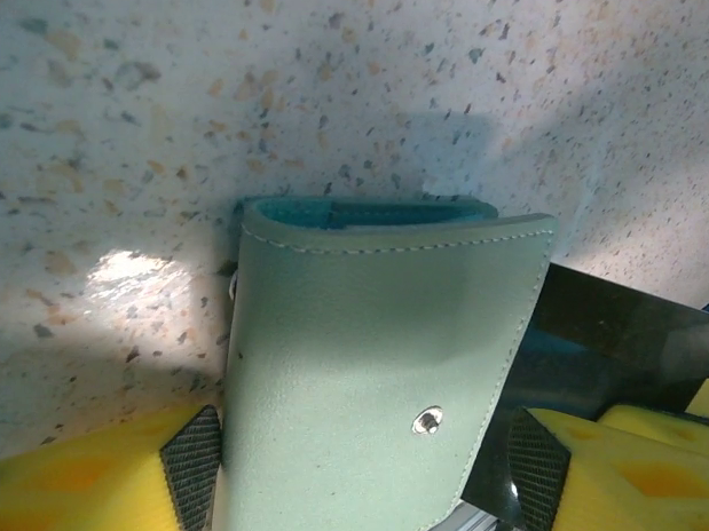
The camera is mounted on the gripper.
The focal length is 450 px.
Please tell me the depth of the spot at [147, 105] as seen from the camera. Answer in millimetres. The spot at [147, 105] sits about 64 millimetres away.
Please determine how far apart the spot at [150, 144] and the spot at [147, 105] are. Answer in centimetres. Looks like 0.6 centimetres.
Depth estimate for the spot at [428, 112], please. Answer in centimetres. The depth is 9.8 centimetres.
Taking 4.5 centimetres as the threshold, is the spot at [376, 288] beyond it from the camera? yes
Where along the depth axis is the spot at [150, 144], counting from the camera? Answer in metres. About 0.067 metres from the camera.
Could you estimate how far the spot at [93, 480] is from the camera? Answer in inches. Roughly 2.5 inches.
